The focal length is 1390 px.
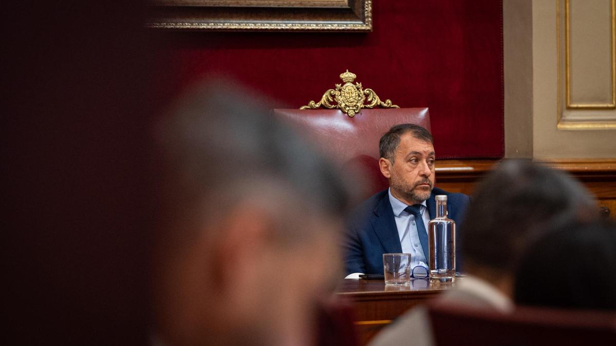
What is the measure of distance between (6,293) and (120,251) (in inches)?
2.6

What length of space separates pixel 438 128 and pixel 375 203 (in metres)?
1.17

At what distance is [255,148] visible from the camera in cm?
109

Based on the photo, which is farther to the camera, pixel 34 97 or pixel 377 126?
pixel 377 126

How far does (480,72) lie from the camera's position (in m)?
8.14

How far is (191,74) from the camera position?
1.33 metres

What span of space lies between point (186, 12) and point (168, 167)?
259 inches

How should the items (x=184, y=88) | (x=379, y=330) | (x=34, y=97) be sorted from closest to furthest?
(x=34, y=97) < (x=184, y=88) < (x=379, y=330)

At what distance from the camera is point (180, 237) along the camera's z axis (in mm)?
954

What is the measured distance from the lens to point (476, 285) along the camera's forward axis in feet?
5.09

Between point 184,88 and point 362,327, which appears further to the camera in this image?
point 362,327

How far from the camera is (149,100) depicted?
0.78 m

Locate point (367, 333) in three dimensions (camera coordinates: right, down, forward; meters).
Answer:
(0.19, 0.52, 4.50)

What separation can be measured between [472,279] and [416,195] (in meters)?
5.39

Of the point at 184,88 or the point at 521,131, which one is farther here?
the point at 521,131

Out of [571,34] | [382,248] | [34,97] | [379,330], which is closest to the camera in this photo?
[34,97]

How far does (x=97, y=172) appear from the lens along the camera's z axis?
2.49 ft

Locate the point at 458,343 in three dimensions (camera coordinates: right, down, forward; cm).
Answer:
(14, 16, 129)

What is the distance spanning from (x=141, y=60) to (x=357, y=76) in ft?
23.6

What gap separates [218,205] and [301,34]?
689 centimetres

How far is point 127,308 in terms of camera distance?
774mm

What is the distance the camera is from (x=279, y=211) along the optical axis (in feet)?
3.54

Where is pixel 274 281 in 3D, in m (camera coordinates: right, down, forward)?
(-0.03, 0.08, 1.06)
